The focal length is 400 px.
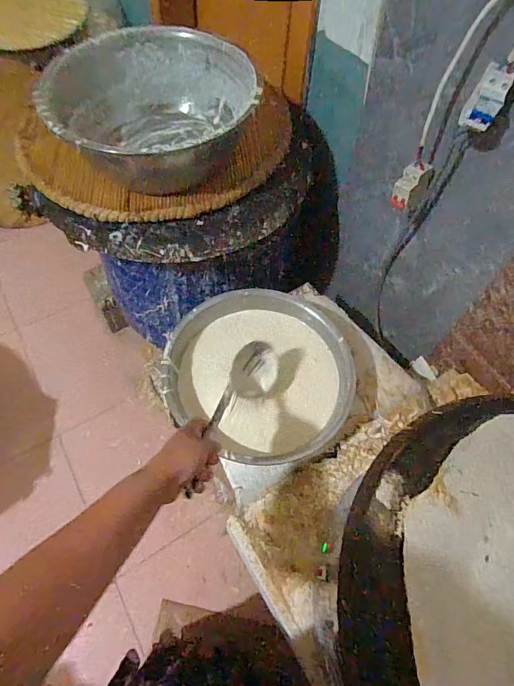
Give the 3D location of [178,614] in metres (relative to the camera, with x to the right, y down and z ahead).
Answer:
(-0.228, 0.786, 1.154)

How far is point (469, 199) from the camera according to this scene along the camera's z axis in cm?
74.1

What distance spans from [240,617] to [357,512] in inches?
35.38

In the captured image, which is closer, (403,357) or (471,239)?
(471,239)

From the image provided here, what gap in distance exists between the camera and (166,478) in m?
0.449

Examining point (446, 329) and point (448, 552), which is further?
point (446, 329)

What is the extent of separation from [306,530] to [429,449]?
0.332 m

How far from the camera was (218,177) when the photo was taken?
816 millimetres

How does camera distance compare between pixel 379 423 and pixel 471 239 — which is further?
pixel 379 423

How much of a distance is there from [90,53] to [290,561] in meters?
1.083

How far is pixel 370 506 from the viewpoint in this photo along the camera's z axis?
1.639ft

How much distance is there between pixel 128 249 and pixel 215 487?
2.655 ft

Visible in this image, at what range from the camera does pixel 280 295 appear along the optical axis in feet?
3.053

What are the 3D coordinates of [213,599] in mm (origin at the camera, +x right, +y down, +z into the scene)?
(-130, 757, 1178)

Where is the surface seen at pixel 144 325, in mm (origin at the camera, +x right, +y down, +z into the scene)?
(-339, -54, 1204)

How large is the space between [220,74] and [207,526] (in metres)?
1.224

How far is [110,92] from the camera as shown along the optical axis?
89.2cm

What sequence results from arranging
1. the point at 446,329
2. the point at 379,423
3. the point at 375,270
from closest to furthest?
the point at 379,423 → the point at 446,329 → the point at 375,270

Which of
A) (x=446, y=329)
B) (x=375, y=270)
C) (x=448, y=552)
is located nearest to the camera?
(x=448, y=552)

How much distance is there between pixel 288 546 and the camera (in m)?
0.728

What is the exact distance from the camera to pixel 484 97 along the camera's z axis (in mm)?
561

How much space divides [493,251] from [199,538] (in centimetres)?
110.3

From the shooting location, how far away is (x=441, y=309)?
93.7 cm
